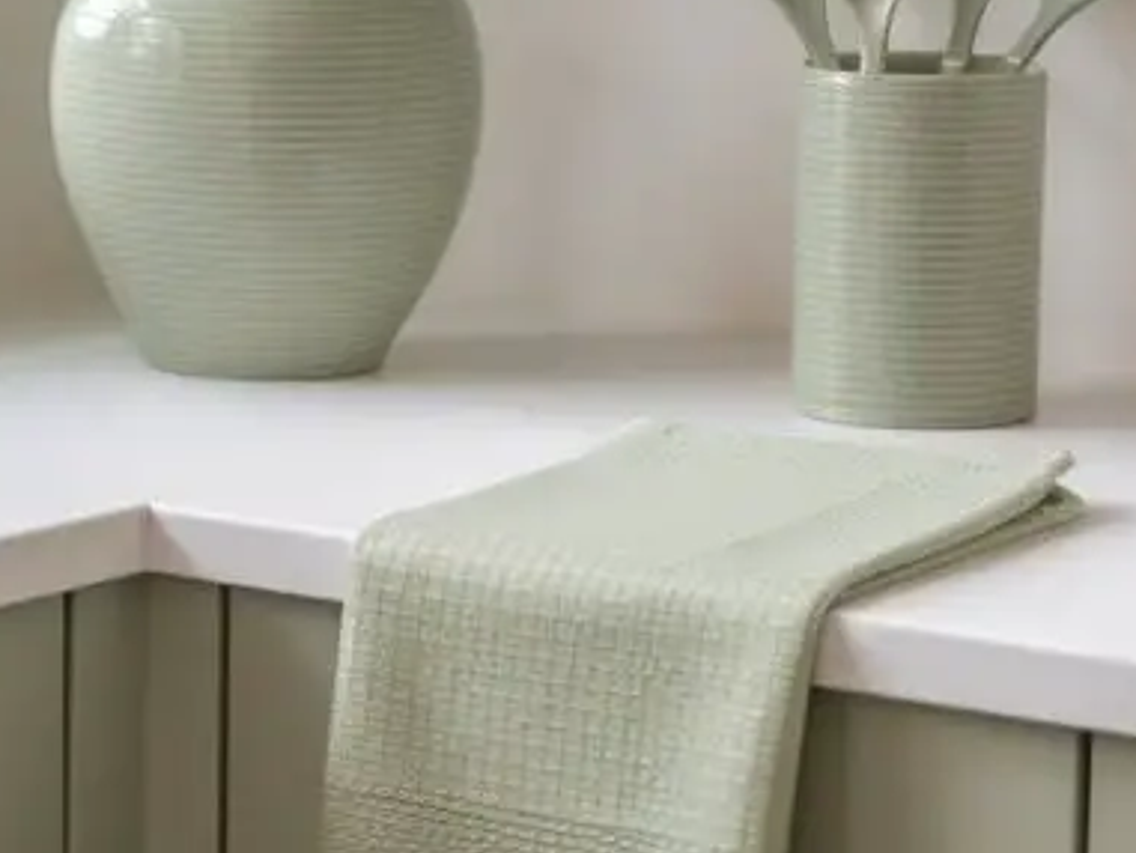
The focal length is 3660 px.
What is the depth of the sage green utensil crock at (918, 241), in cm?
176.9
